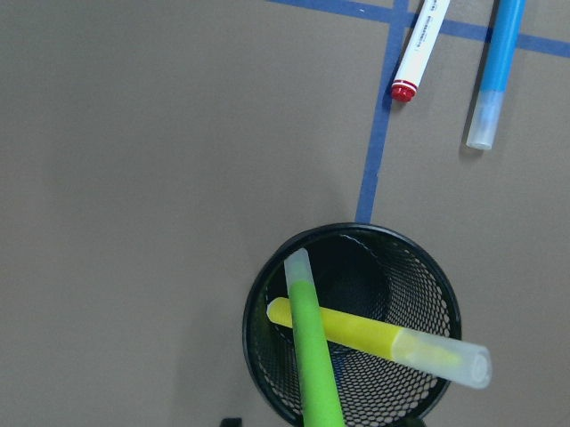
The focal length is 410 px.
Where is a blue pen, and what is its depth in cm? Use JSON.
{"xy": [501, 52], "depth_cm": 25.9}
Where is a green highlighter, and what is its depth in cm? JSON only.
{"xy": [319, 395], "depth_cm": 14.4}
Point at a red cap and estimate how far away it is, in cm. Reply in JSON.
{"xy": [403, 93], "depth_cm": 25.8}
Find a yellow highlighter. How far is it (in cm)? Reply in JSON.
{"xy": [461, 362], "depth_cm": 15.2}
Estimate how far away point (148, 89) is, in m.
0.265
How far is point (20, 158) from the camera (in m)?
0.262
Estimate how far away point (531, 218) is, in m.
0.268
